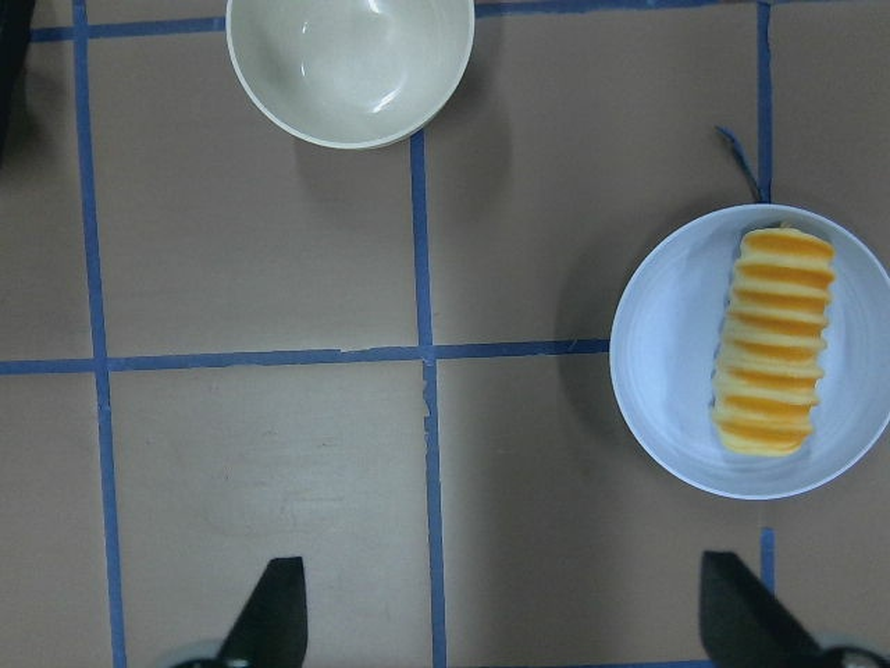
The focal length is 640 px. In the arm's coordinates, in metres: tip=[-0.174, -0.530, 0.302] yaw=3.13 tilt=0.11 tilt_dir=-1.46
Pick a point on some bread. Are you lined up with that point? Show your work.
Bread: pixel (768, 372)
Spot straight below the gripper: (476, 415)
Offset right in the image ≈ 0.187 m
Offset up in the image ≈ 0.031 m
Image right, in the arm's axes = (cos(yaw), sin(yaw)) = (cos(3.13), sin(3.13)) = (-1.000, 0.012)
Image up, in the arm's axes = (-sin(yaw), cos(yaw)) = (-0.012, -1.000)
Move = offset right * image right + offset up * image up = 0.187 * (-1.000, 0.012) + 0.031 * (-0.012, -1.000) = (-0.187, -0.029) m
Goal = tip + move = (-0.174, -0.530) + (-0.187, -0.029) = (-0.361, -0.559) m
Length of the move = sqrt((-0.187)^2 + (-0.029)^2) = 0.189 m
Lined up (within 0.02 m)? 0.189 >= 0.02, so no
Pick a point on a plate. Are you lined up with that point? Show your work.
Plate: pixel (669, 316)
Spot straight below the gripper: (476, 415)
Offset right in the image ≈ 0.138 m
Offset up in the image ≈ 0.069 m
Image right, in the arm's axes = (cos(yaw), sin(yaw)) = (cos(3.13), sin(3.13)) = (-1.000, 0.012)
Image up, in the arm's axes = (-sin(yaw), cos(yaw)) = (-0.012, -1.000)
Move = offset right * image right + offset up * image up = 0.138 * (-1.000, 0.012) + 0.069 * (-0.012, -1.000) = (-0.139, -0.067) m
Goal = tip + move = (-0.174, -0.530) + (-0.139, -0.067) = (-0.313, -0.597) m
Length of the move = sqrt((-0.139)^2 + (-0.067)^2) = 0.154 m
Lined up (within 0.02 m)? 0.154 >= 0.02, so no
